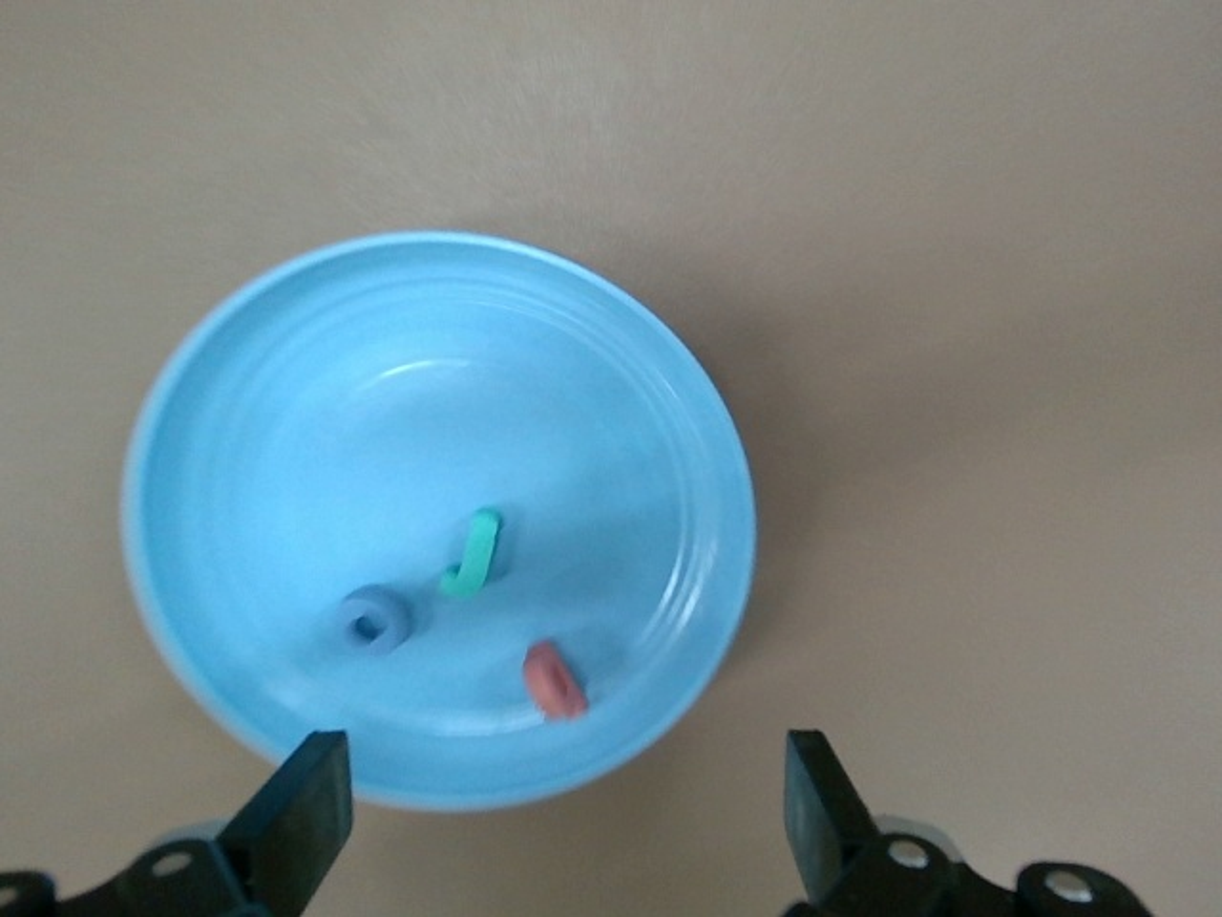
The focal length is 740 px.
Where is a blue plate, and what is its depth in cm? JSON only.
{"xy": [401, 383], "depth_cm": 24.1}
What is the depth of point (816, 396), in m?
0.258
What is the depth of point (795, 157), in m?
0.236
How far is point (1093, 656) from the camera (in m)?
0.296
